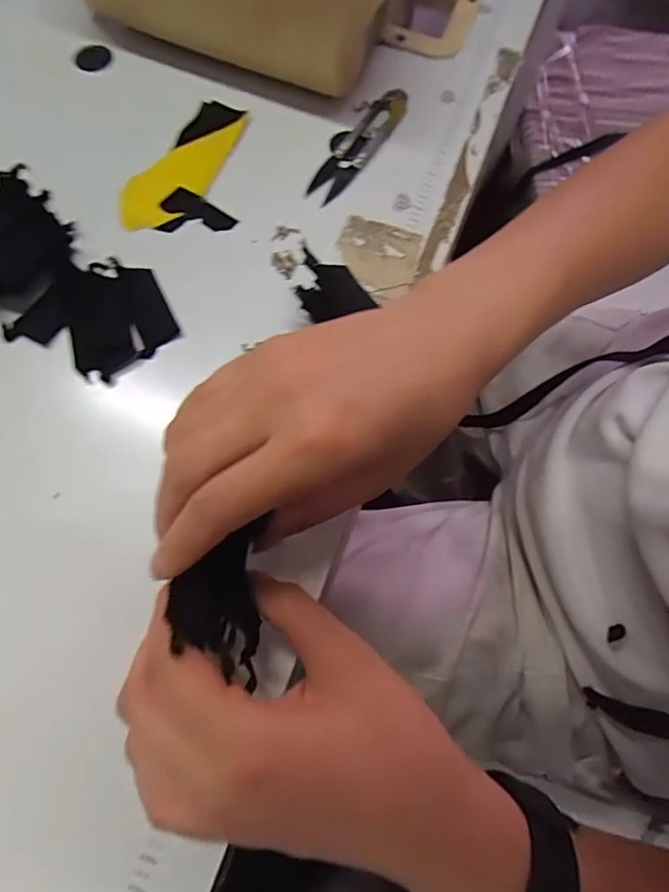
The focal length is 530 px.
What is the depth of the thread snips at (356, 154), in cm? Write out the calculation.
Edges: (402, 90), (306, 196)
True span ≈ 9.1 cm
Span in the image = √((402 - 306)² + (196 - 90)²) = 143 px
Depth = focal length × true span / span in the image = 530 × 9.1 / 143 = 33.7 cm
